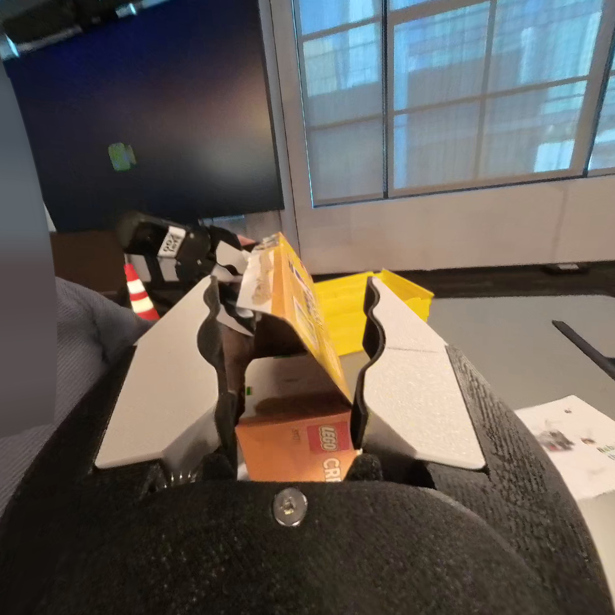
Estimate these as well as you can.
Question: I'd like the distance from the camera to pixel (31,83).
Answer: 152.1 cm

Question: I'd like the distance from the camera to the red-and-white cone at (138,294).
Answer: 174.3 cm

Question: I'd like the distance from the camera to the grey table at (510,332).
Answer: 65.4 cm

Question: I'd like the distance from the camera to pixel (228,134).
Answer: 142.9 cm

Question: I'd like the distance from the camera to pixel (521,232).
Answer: 269.4 cm

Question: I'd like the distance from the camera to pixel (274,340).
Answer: 28.3 cm

